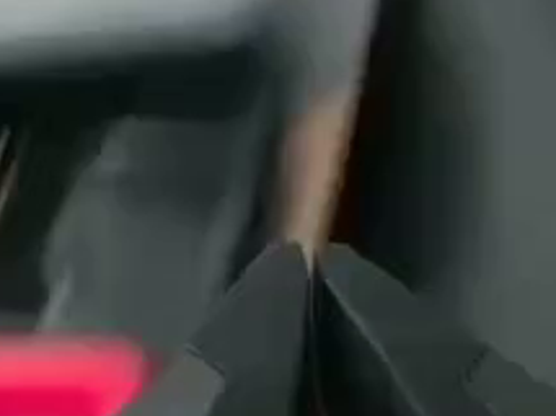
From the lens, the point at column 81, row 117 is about 0.395 meters away.
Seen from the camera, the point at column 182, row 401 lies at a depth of 0.066 meters.
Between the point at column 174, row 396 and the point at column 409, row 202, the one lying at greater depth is the point at column 409, row 202.
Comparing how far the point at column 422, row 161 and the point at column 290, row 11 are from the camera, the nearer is the point at column 290, row 11.
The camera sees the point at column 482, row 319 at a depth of 0.321 meters.
